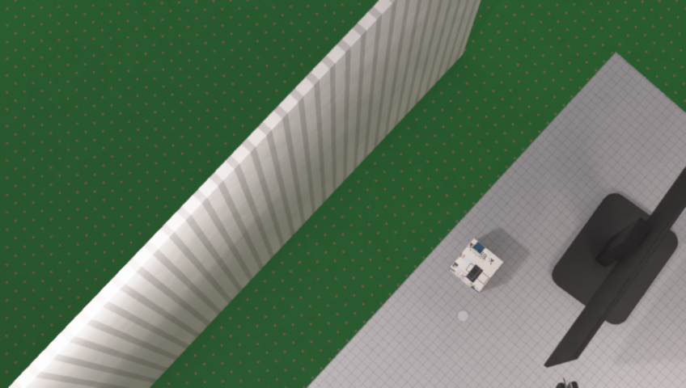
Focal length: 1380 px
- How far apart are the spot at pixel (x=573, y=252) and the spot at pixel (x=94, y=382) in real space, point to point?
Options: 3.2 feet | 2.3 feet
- 3.2 feet
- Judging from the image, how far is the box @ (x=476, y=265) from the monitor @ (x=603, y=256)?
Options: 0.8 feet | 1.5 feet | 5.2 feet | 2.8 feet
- 0.8 feet
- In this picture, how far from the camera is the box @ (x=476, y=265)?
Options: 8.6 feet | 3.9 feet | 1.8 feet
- 8.6 feet
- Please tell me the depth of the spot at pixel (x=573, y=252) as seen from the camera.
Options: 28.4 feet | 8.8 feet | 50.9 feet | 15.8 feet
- 8.8 feet
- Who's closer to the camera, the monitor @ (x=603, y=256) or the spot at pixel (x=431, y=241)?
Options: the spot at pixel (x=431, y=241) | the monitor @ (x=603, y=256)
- the monitor @ (x=603, y=256)
